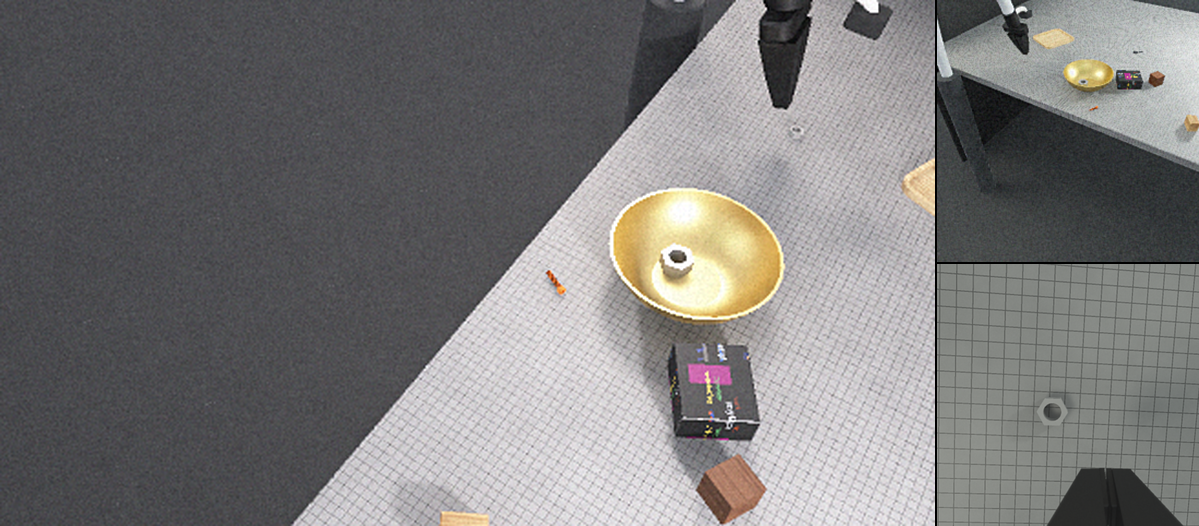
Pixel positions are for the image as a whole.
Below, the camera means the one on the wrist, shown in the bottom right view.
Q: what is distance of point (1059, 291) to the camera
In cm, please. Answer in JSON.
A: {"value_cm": 16.9}
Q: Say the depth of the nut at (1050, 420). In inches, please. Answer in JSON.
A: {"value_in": 6.6}
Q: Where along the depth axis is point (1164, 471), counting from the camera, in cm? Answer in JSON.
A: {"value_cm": 18.0}
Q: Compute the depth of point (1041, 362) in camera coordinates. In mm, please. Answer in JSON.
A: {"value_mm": 172}
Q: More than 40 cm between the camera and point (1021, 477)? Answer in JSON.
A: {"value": false}
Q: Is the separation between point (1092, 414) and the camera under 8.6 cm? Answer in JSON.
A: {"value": false}
